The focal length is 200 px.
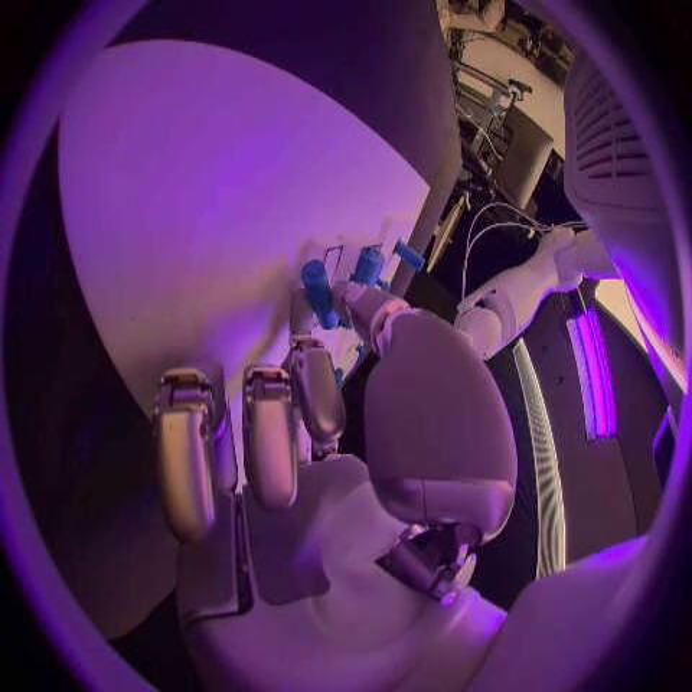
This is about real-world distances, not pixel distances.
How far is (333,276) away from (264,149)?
8.6 centimetres

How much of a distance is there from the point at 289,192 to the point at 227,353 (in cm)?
7.9

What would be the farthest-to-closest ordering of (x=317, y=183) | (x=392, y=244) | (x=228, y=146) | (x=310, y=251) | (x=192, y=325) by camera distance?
1. (x=392, y=244)
2. (x=310, y=251)
3. (x=317, y=183)
4. (x=192, y=325)
5. (x=228, y=146)

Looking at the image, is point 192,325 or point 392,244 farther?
point 392,244

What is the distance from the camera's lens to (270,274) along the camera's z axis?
4.05 inches

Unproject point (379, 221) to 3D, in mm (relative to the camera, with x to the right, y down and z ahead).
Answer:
(39, -102, 184)

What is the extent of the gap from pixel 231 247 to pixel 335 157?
0.073 m

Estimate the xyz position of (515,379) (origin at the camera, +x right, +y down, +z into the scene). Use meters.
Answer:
(2.628, 0.434, 2.227)

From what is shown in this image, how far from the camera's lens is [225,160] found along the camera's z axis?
5.2 cm

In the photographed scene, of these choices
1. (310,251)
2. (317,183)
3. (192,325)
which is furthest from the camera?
(310,251)

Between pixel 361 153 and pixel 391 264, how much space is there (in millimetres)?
193

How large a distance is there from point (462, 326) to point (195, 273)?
0.410m

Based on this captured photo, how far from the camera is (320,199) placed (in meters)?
0.105

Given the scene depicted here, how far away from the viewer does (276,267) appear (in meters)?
0.104

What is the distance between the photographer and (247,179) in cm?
6.3

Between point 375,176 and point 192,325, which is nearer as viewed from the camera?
point 192,325

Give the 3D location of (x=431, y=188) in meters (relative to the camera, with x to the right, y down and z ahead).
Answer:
(0.164, -0.229, 0.290)

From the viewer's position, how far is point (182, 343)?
0.072 m

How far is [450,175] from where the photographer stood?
1.227 ft

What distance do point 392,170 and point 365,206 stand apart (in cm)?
4.7

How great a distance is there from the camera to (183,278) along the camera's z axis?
0.061m

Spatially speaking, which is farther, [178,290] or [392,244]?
[392,244]

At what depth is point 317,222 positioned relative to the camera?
11.3cm
